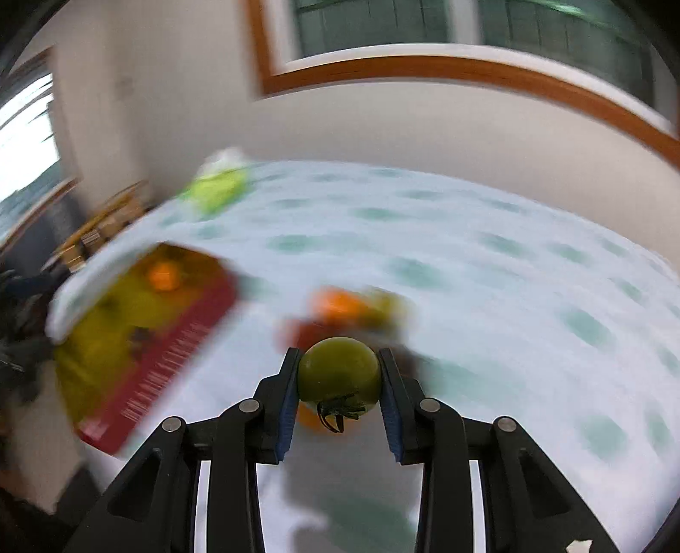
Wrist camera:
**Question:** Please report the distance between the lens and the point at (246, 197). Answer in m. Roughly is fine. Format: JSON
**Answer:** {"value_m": 0.50}

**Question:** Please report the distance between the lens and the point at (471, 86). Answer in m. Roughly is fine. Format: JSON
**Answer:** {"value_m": 0.48}

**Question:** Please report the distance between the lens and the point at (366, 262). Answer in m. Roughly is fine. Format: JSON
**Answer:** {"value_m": 0.30}

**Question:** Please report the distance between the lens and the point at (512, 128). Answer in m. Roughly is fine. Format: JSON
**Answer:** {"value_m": 0.48}

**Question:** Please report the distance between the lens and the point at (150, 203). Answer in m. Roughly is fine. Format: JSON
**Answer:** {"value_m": 2.25}

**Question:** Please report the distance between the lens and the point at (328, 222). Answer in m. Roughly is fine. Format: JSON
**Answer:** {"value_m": 0.38}

